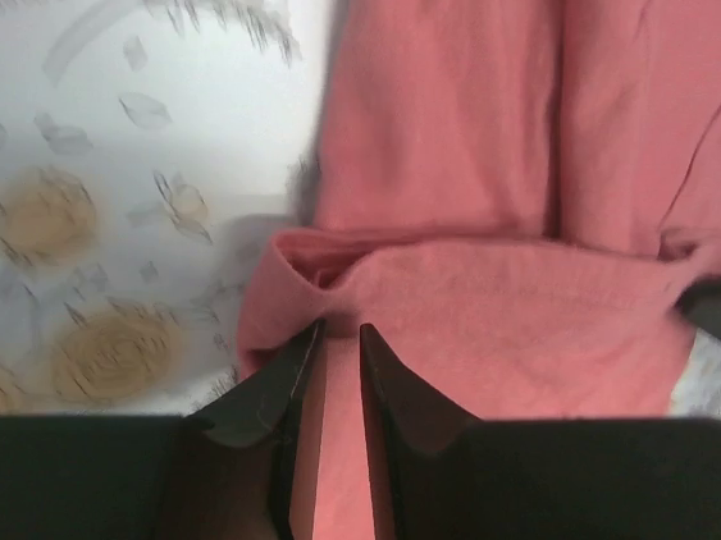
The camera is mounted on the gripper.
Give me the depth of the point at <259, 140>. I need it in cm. Looks like 11.9 centimeters.
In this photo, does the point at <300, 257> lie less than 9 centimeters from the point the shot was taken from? No.
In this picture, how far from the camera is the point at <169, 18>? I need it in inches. The camera is 3.9 inches from the point at <169, 18>.
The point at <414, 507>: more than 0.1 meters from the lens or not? No.
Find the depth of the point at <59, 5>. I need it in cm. I'd say 8.8 centimeters.
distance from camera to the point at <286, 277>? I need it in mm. 130 millimeters, roughly.
